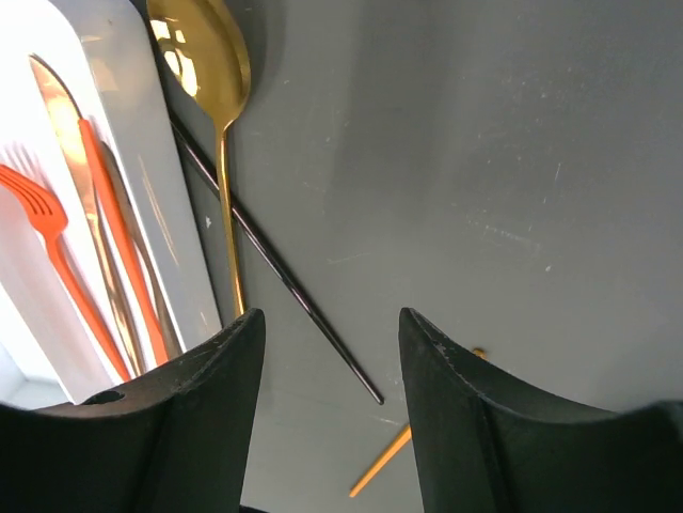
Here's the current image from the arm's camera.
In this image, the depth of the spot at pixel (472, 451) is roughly 2.8 inches.
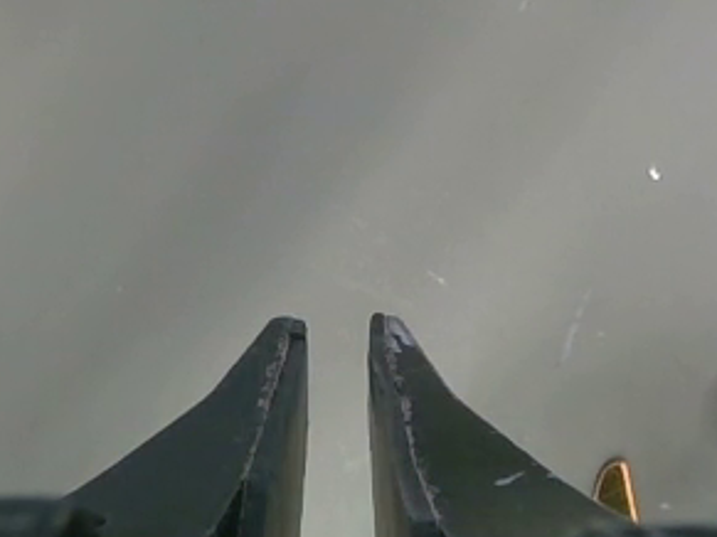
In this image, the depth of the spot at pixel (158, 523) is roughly 2.9 inches.
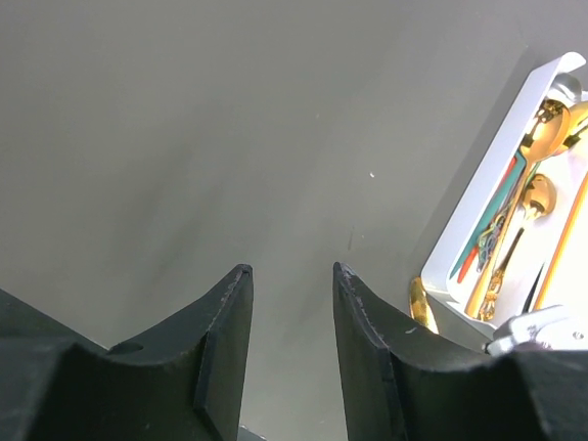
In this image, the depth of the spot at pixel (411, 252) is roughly 13.9 inches.
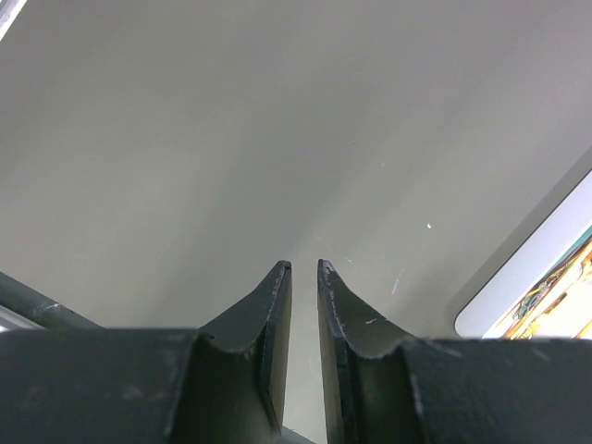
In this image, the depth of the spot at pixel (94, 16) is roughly 9.0 inches.
